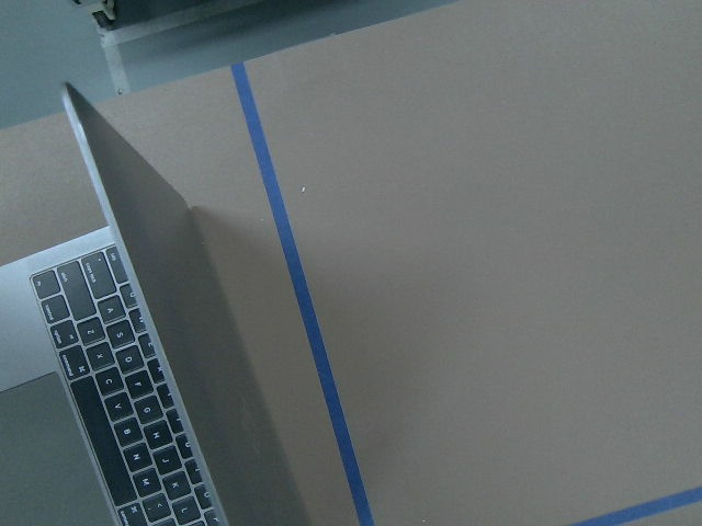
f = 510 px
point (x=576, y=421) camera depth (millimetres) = 375
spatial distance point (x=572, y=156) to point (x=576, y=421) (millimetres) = 197
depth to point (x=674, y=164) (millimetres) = 379
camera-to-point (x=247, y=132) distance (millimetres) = 384
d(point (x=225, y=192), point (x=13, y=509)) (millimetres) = 274
